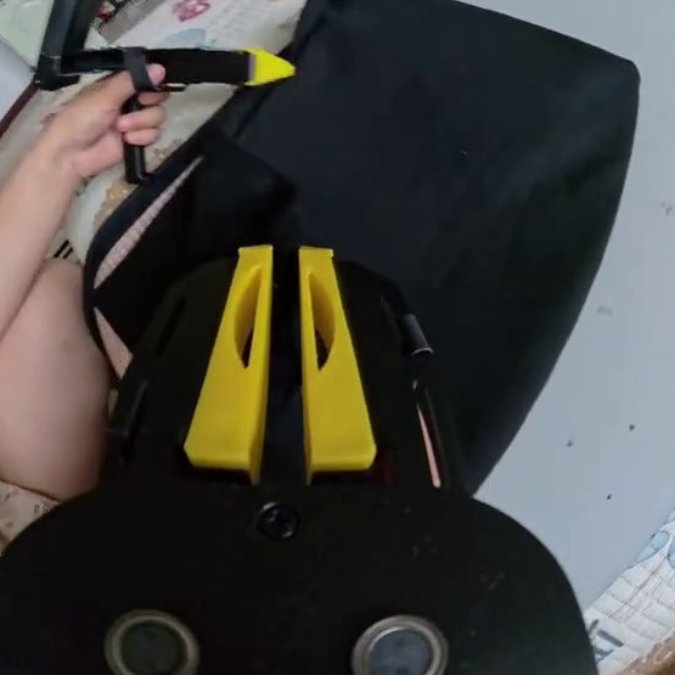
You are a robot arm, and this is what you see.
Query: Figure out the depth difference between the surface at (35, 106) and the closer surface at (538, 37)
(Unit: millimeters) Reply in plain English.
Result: Roughly 1378 mm.
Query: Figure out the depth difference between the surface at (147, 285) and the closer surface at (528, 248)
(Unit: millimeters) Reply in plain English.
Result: Roughly 72 mm.
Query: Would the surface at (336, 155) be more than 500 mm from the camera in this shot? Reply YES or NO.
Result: NO
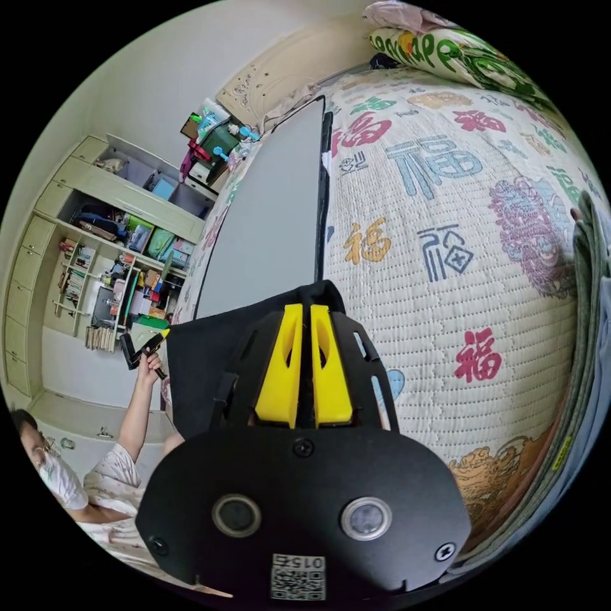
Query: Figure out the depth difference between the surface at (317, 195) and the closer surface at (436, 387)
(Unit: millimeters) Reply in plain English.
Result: Roughly 181 mm.
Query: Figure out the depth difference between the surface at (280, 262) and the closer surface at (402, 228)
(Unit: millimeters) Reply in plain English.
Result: Roughly 125 mm.
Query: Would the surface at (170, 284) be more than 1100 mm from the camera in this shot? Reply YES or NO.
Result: YES
